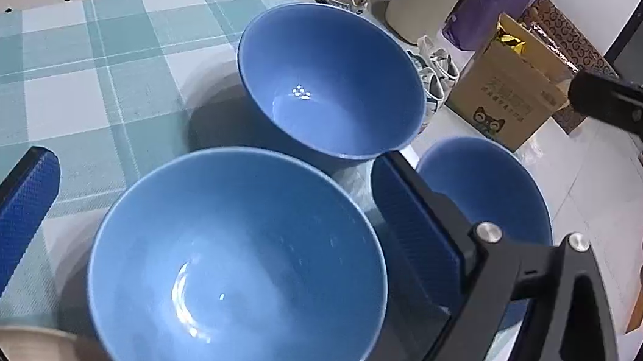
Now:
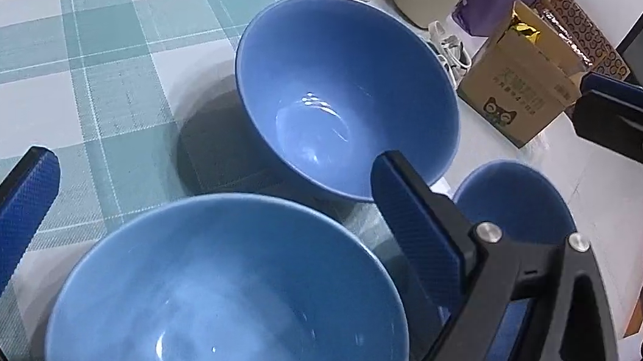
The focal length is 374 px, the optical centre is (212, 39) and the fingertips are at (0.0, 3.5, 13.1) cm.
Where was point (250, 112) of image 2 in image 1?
[253, 95]
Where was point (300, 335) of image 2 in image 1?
[295, 281]
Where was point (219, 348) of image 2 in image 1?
[226, 294]
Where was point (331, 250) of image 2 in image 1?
[322, 202]
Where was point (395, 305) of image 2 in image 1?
[379, 259]
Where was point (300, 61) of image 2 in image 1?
[291, 59]
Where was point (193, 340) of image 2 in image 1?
[203, 286]
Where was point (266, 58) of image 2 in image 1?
[265, 55]
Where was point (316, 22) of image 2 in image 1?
[306, 27]
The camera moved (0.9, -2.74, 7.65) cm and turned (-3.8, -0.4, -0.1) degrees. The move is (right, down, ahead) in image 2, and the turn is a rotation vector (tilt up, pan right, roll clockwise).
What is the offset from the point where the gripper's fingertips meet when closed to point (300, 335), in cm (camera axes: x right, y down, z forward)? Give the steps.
In image 1: (295, 281)
Lens distortion: too large to triangulate
Depth: about 20.5 cm
Right of the camera: about 6.5 cm
Down from the camera: about 21.9 cm
From the fingertips = (right, down, depth) - fingertips = (6.5, 21.9, 20.5) - (0.0, 3.5, 13.1) = (6.5, 18.4, 7.4) cm
Between the fingers? no
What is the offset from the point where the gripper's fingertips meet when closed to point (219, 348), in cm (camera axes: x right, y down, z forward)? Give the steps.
In image 1: (226, 294)
Lens distortion: too large to triangulate
Depth: about 20.4 cm
Right of the camera: about 0.5 cm
Down from the camera: about 22.8 cm
From the fingertips = (right, down, depth) - fingertips = (0.5, 22.8, 20.4) - (0.0, 3.5, 13.1) = (0.5, 19.3, 7.3) cm
Between the fingers? no
